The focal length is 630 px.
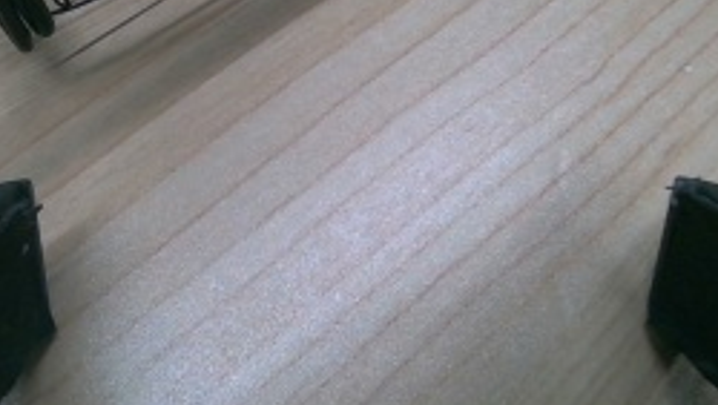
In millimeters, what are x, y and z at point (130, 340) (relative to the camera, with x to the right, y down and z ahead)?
(-35, 21, 94)

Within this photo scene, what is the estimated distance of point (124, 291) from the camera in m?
0.10

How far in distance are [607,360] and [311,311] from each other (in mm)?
45

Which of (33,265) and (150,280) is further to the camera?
(150,280)

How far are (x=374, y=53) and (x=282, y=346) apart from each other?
0.06 metres

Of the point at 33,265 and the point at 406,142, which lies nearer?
the point at 33,265

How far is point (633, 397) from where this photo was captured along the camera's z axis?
0.10m

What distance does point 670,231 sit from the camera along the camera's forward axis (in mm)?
88

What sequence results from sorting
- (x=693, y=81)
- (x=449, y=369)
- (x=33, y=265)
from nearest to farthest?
(x=33, y=265), (x=449, y=369), (x=693, y=81)

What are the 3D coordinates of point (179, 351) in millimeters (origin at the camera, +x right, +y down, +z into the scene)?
(-28, 23, 94)

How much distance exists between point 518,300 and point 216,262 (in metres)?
0.05

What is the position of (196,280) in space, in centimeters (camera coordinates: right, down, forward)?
(-2.6, 1.2, 9.9)

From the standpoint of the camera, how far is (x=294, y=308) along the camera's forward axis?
9.9cm

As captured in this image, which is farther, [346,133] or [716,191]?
[346,133]

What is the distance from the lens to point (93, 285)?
96 millimetres

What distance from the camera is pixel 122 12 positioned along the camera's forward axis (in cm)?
11.8

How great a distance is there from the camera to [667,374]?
10.1 cm

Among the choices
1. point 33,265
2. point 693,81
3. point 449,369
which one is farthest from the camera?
point 693,81

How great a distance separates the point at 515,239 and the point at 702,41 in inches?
2.31

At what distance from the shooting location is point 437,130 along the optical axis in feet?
0.37

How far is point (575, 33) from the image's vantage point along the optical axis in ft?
0.41

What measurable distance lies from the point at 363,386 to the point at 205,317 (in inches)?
1.03
